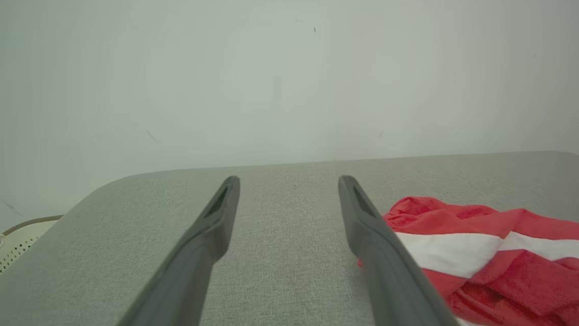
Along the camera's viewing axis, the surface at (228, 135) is 58.9 centimetres out.
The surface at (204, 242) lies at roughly 7.5 centimetres from the camera.
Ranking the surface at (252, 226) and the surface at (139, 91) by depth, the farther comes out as the surface at (139, 91).
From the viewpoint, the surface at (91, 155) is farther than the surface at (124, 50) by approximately 7.9 centimetres.
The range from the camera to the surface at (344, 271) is 24.4 centimetres.
